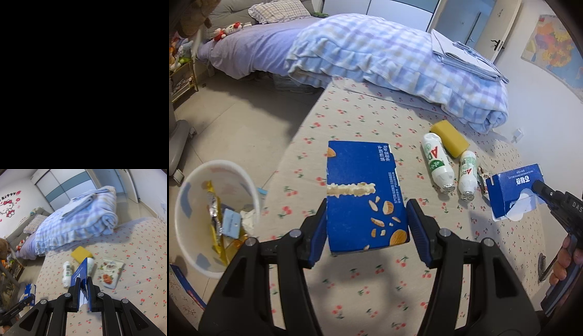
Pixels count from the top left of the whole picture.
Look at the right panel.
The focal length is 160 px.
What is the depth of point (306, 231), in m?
0.08
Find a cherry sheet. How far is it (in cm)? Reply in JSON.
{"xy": [350, 284], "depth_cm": 13.8}
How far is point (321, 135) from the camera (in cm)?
25.3
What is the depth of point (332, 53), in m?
0.35
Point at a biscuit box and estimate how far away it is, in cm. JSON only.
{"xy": [364, 194], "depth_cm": 11.4}
